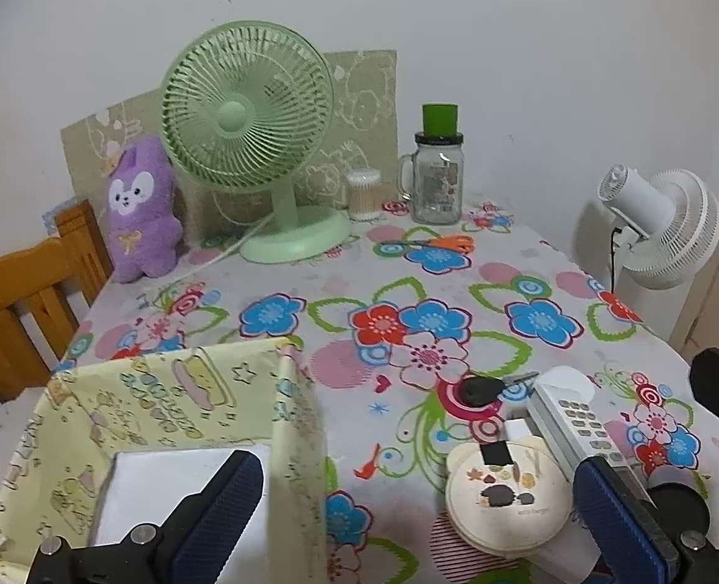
Q1. quick q: the surface at (x=493, y=532) farther from cam than the surface at (x=180, y=150)? Answer in JSON.
A1. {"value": false}

Q2. How distant is the surface at (x=180, y=150) from the surface at (x=491, y=549)? (Unit: millimeters) Roughly is fine. Answer in JSON.
A2. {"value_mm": 499}

Q3. How much farther into the scene does the surface at (x=491, y=95) lie than the surface at (x=210, y=303)? (Unit: millimeters) Roughly is fine. Answer in JSON.
A3. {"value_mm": 162}

Q4. What's the z-distance of the surface at (x=714, y=389) from the camera? (Unit: millimeters) Roughly is fine. Answer in JSON.
A4. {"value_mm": 75}

Q5. What depth does the camera see the surface at (x=491, y=549) at? (Unit: millimeters) Roughly is fine. Answer in JSON.
A5. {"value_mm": 153}

Q6. Guess how far the surface at (x=355, y=233) is from the lens. (Unit: millimeters) Roughly is fine. Answer in JSON.
A6. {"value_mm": 573}

Q7. Compute the norm of the vector from the surface at (x=210, y=303) to the surface at (x=491, y=95). (Unit: millimeters) Roughly is fine. Answer in JSON.
A7. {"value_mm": 591}

